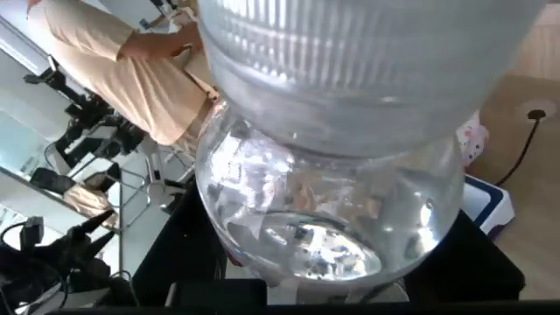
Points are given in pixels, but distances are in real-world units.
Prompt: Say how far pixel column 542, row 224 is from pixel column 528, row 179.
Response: 77 millimeters.

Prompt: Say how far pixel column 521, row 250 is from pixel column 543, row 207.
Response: 74 millimeters.

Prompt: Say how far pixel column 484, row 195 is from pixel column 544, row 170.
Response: 116 millimeters.

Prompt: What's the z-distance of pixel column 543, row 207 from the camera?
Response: 410 millimeters.

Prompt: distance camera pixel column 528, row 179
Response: 444 millimeters.

